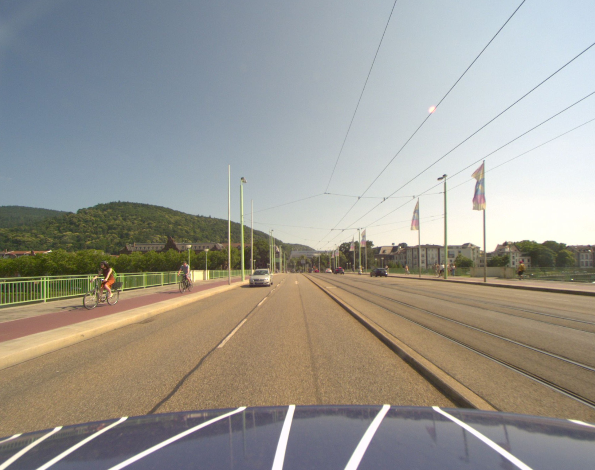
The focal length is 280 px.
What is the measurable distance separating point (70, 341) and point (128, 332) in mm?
1614

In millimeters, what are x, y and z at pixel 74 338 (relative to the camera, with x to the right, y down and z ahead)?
(-5033, 2326, 5990)

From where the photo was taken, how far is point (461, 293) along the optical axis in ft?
51.0

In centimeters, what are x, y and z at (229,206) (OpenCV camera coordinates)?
(-564, -224, 2326)

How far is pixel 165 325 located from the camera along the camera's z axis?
814 cm

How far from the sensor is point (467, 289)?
1869 cm

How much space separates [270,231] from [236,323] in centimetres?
5992

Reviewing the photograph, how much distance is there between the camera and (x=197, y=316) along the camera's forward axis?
966cm

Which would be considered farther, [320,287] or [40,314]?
[320,287]

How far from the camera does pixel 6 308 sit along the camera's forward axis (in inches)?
364

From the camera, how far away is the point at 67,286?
11937 mm

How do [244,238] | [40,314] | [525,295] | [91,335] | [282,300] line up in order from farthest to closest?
[244,238] → [525,295] → [282,300] → [40,314] → [91,335]

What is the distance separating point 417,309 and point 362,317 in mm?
2568

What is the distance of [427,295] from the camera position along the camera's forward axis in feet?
45.8

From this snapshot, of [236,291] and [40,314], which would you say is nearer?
[40,314]

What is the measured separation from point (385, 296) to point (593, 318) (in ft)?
23.2

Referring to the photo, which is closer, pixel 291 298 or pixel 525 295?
pixel 291 298

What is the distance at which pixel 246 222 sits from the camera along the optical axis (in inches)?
1152

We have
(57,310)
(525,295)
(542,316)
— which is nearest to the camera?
(542,316)

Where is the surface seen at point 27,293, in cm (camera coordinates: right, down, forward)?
(-1006, 217, 1005)

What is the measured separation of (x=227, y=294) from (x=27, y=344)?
11970 mm

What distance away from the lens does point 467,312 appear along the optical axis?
8.96m

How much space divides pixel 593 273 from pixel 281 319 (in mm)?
22866
